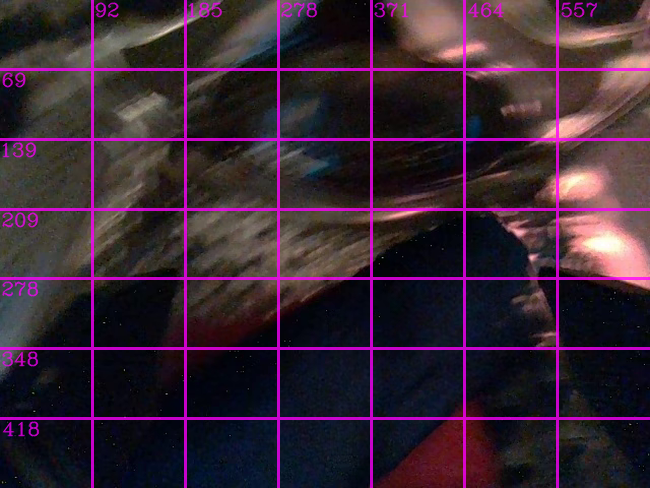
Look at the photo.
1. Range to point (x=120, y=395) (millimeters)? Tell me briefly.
71 mm.
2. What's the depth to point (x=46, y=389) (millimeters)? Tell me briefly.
Around 54 mm.
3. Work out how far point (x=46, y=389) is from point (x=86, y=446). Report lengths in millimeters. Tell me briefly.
Roughly 14 mm in a straight line.
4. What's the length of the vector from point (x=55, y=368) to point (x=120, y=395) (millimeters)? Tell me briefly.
About 17 mm apart.
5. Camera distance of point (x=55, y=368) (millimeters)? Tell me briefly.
Looks like 56 mm.
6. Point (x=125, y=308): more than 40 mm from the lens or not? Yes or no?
yes
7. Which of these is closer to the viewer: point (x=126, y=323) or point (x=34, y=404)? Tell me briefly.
Closer: point (x=34, y=404)
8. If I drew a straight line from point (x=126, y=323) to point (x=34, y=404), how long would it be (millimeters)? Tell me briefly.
Around 23 mm.
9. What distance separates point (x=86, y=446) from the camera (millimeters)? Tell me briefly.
Close to 62 mm.
